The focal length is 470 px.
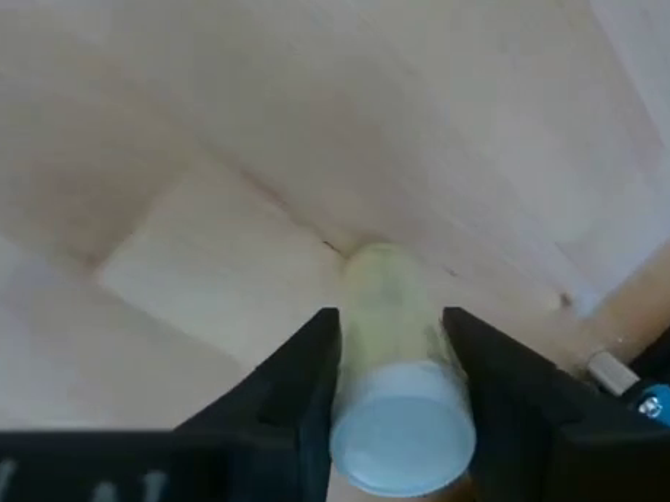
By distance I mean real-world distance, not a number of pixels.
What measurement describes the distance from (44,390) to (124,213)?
0.199ft

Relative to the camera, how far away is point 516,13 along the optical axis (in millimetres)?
123

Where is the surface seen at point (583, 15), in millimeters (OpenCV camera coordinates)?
(70, -66, 127)

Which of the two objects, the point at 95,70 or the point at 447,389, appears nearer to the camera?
the point at 447,389

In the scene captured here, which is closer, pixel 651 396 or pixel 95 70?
pixel 95 70

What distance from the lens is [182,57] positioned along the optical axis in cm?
11.0

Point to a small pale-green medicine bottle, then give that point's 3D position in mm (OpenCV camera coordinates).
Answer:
(386, 306), at (12, 13, 107)

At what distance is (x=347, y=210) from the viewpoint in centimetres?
13.7

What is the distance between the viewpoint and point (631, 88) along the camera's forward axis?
14.1 centimetres

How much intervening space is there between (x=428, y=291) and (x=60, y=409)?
11.9 centimetres

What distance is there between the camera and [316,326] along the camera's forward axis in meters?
0.091

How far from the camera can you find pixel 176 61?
0.110 meters

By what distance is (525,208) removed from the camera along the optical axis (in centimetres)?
15.1

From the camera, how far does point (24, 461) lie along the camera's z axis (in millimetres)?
35

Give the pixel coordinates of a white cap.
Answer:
[401, 435]

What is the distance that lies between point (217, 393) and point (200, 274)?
4.4 centimetres

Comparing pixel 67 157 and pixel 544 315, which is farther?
pixel 544 315

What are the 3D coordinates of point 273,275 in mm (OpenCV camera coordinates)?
(-18, 7, 140)

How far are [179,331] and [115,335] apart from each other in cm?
1.7
